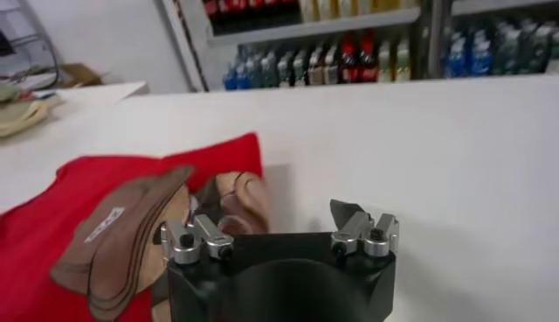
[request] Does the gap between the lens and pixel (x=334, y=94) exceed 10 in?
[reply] yes
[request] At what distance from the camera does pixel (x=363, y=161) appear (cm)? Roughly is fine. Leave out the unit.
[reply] 30
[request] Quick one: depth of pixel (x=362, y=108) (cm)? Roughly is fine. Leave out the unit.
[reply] 38
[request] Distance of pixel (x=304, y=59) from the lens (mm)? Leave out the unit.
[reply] 1285
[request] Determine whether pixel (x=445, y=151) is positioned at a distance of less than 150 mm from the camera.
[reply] no
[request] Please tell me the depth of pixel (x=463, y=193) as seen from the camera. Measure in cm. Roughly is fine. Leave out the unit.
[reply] 24
